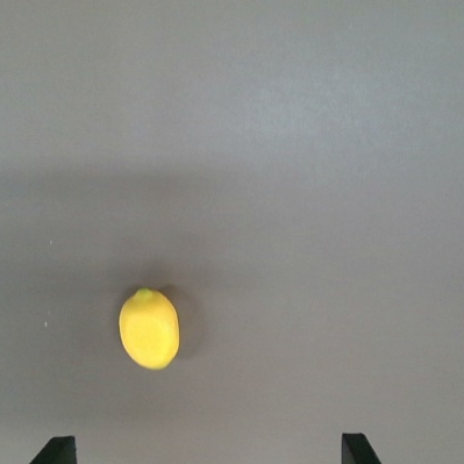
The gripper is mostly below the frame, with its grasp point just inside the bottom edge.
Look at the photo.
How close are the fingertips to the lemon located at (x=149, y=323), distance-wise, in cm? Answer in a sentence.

The straight-line distance between the gripper tips and the lemon located at (x=149, y=323) is 30.9 centimeters.

